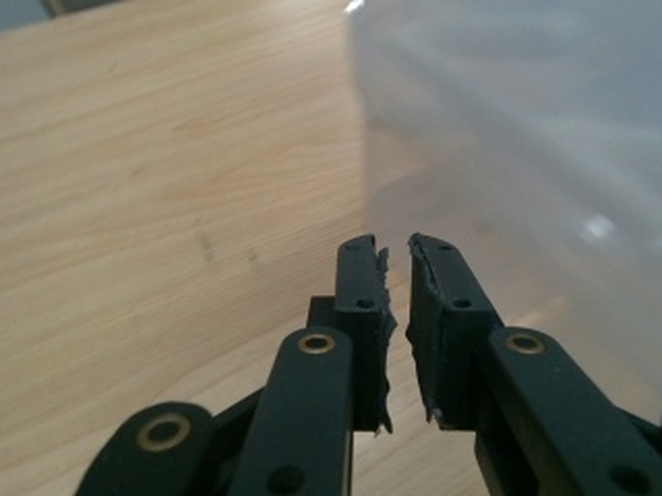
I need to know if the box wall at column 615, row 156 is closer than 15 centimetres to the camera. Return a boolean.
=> False
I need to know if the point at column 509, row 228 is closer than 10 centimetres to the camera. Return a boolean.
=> False
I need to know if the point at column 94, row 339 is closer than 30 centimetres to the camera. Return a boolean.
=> True
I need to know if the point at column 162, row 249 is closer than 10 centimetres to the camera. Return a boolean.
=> False
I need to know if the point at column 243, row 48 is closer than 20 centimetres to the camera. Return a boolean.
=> False
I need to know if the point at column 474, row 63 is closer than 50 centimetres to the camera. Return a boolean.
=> True
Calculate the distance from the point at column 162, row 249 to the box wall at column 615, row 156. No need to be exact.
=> 27 centimetres.
